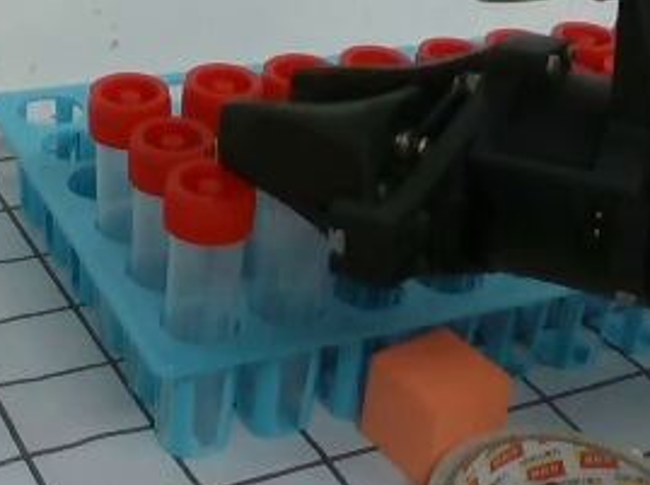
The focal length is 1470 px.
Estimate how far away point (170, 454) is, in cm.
50.3
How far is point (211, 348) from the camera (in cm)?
47.7
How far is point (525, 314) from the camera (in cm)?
55.7
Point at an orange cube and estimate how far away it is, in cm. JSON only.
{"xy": [433, 394], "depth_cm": 49.1}
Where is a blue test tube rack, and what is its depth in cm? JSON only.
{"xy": [271, 372], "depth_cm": 50.0}
